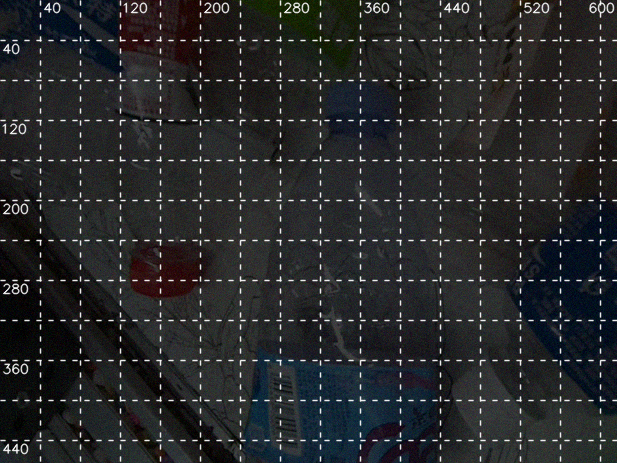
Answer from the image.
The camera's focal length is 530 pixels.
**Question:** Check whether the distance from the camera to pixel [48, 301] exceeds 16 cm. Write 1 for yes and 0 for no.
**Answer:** 1

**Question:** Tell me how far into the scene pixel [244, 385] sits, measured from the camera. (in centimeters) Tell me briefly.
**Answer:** 29.8 cm.

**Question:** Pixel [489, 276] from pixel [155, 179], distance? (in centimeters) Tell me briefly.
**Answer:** 16.5 cm

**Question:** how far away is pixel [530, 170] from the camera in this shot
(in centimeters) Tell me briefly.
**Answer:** Around 18.4 cm.

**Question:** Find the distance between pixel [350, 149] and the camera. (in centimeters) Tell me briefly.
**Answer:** I'd say 23.9 cm.

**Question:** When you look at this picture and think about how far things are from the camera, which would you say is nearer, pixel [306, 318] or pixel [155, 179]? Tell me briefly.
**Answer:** Pixel [306, 318], it seems.

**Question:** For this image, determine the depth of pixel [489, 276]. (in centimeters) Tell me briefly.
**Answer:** About 19.6 cm.

